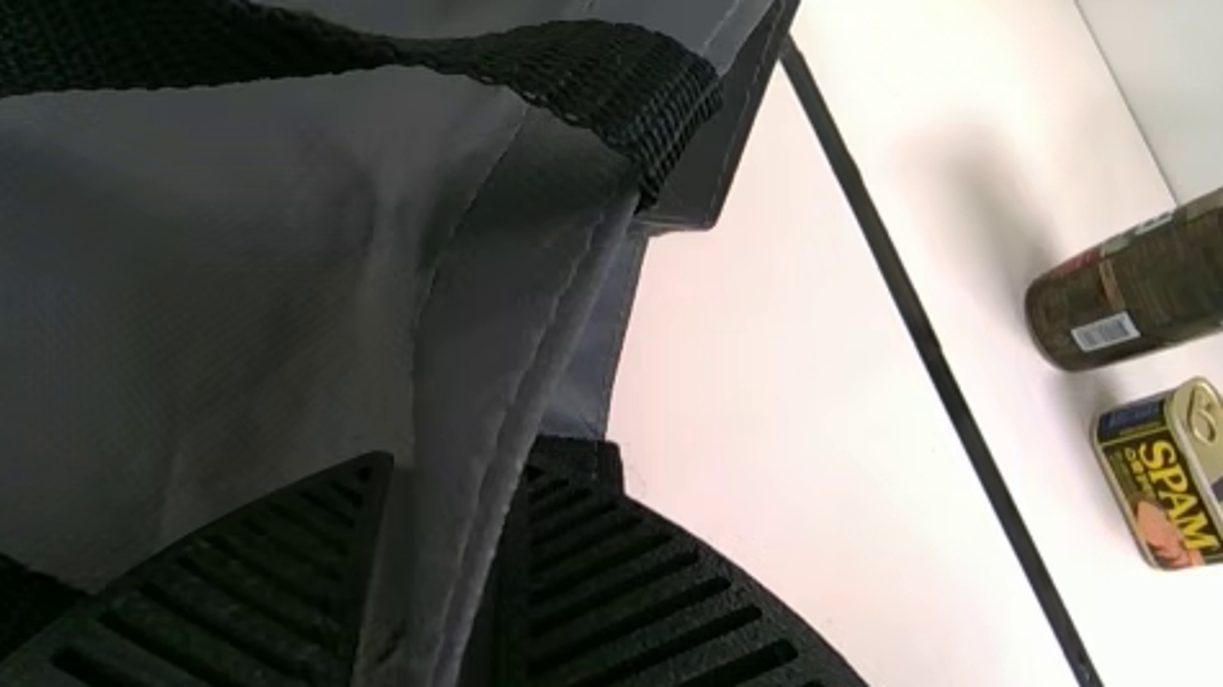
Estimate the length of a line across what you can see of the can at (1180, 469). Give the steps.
Physical size ~ 9.3 cm
Endpoints: (1149, 399), (1222, 561)
Size in the image = sqrt((1222 - 1149)**2 + (561 - 399)**2) = 178 px
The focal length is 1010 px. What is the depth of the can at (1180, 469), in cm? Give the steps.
Distance from the camera = focal length * physical size / size in the image = 1010 * 9.3 / 178 = 52.8 cm
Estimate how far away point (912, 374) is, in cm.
52.2
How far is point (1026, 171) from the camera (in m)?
0.620
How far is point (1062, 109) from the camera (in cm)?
65.8
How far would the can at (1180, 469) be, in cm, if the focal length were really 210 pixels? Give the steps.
Distance from the camera = focal length * physical size / size in the image = 210 * 9.3 / 178 = 11.0 cm
